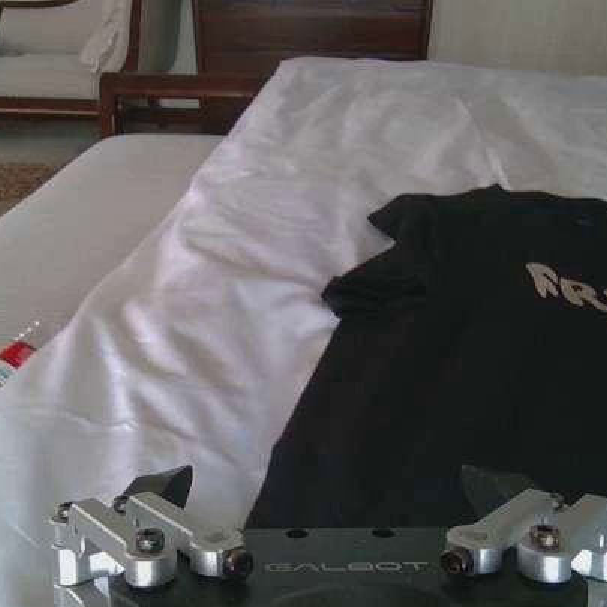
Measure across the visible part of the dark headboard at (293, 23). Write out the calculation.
Physical span ≈ 110.4 cm
Edges: (195, 23), (429, 23)
Span in the image = 429 - 195 = 234 px
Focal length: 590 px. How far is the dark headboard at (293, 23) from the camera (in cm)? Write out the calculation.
Depth = focal length · physical span / span in the image = 590 · 110.4 / 234 = 278.4 cm
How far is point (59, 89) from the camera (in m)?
2.757
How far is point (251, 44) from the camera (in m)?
2.839
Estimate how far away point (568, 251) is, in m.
0.570
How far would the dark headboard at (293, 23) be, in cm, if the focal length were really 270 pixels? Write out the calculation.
Depth = focal length · physical span / span in the image = 270 · 110.4 / 234 = 127.4 cm
